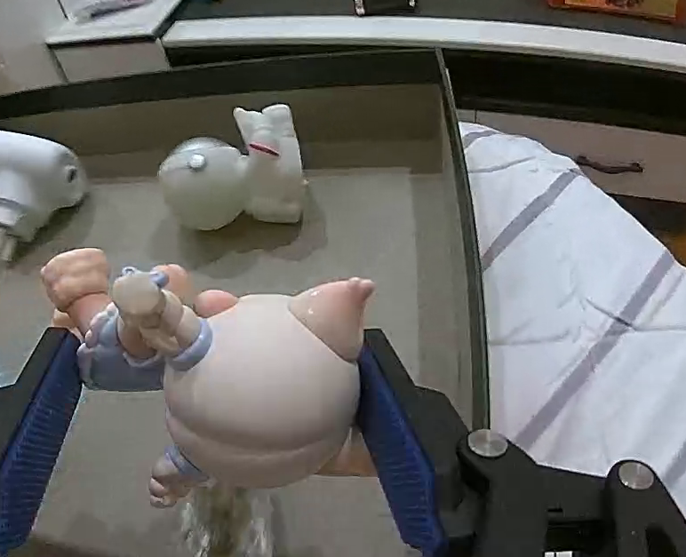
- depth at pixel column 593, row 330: 21.6 cm
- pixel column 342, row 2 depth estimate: 101.7 cm
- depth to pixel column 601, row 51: 85.4 cm
